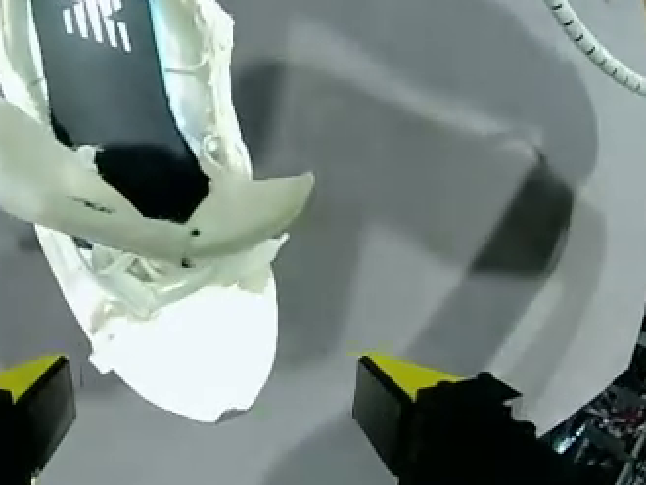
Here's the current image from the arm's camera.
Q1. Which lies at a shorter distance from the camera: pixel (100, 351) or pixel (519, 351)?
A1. pixel (100, 351)

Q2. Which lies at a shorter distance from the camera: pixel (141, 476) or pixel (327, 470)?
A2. pixel (141, 476)

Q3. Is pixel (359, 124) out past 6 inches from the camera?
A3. Yes

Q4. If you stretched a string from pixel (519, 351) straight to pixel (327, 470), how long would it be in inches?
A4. 9.1

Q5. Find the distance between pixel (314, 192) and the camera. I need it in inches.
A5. 10.1

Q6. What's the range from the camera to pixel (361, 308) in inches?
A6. 11.3

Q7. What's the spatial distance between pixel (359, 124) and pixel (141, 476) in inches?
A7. 11.1

